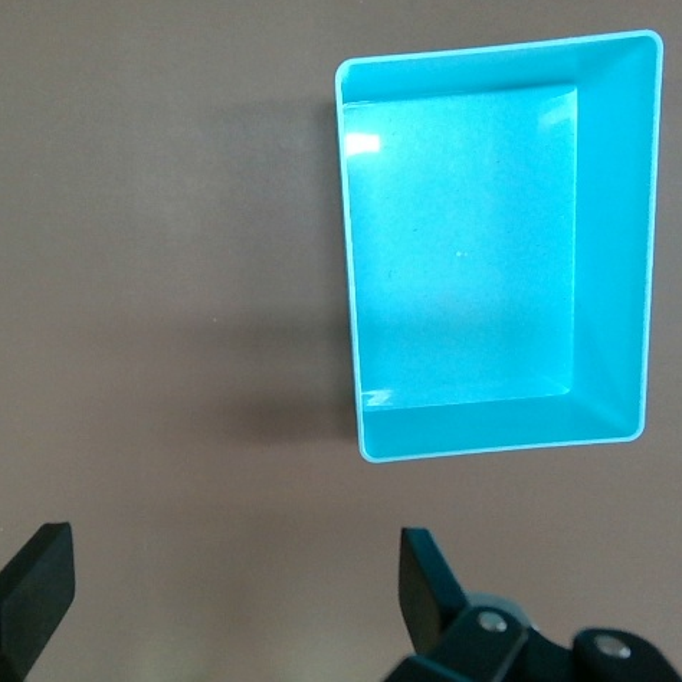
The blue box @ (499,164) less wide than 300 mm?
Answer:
yep
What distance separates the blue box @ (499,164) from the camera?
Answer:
approximately 515 mm
